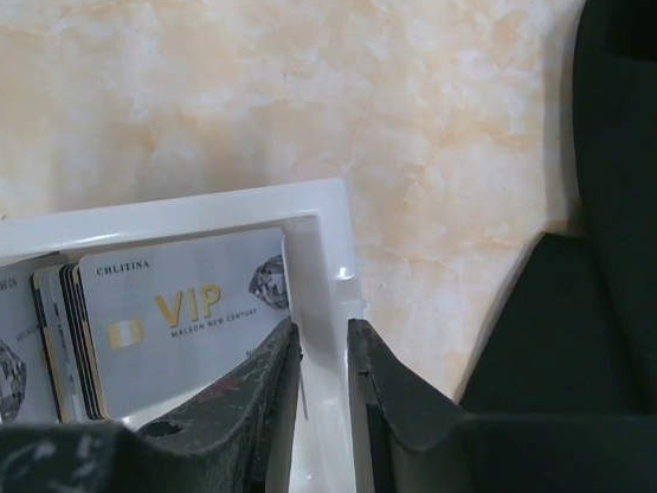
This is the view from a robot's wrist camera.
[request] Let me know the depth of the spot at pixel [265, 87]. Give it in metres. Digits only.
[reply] 0.229
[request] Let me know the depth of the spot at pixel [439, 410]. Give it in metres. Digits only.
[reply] 0.081
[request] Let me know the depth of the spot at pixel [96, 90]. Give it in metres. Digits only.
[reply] 0.215
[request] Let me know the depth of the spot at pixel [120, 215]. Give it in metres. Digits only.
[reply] 0.146
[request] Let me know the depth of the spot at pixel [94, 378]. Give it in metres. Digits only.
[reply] 0.170
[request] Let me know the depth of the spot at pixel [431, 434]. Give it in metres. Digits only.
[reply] 0.069
